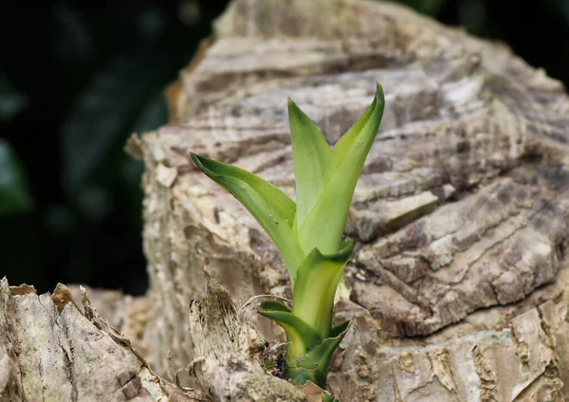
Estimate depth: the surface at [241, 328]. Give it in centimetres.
38.4 centimetres.
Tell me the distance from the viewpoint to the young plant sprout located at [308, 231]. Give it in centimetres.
37.8 centimetres.
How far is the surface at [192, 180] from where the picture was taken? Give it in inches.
19.5 inches.
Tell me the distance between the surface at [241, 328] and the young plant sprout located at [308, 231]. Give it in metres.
0.044 metres.
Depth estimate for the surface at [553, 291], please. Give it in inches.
17.3 inches.
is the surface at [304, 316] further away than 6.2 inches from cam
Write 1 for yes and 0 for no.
1
